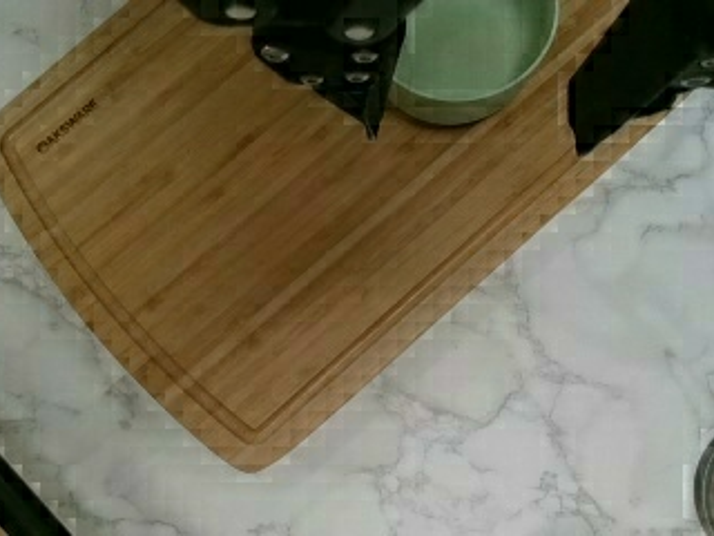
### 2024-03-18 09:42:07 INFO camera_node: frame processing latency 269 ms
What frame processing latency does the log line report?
The log line reports a frame processing latency of 269 ms.

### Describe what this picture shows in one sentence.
A pale green bowl sits on a wooden cutting board on a white and grey veined countertop, with black gripper parts at the top of the view.

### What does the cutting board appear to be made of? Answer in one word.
Wood

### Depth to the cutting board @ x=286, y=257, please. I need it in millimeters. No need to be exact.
Somewhere near 432 mm.

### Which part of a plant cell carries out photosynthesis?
The chloroplast

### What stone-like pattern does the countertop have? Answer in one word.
Marble

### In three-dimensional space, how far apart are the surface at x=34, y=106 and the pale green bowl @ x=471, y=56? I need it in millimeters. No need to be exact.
It comes to 291 mm.

